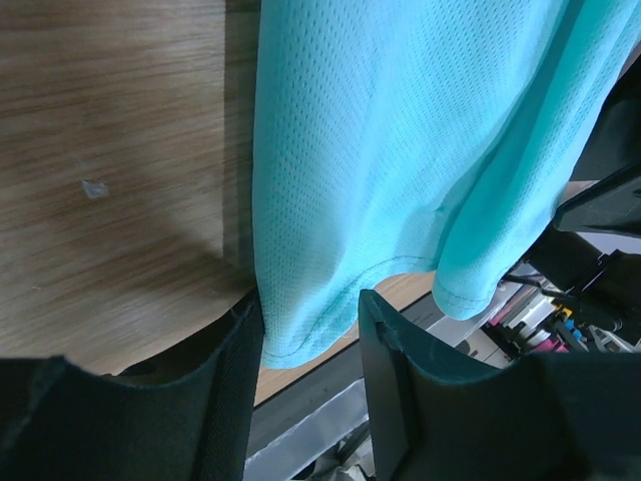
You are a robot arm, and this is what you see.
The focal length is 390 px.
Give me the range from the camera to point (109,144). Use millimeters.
Roughly 72 mm.
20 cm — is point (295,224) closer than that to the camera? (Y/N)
Y
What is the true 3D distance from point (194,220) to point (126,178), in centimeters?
It's about 2.3 cm.
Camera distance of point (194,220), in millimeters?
I'd estimate 100 mm.
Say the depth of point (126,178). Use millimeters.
I'd say 79 mm.
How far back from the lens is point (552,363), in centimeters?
I'd estimate 3.4 cm.
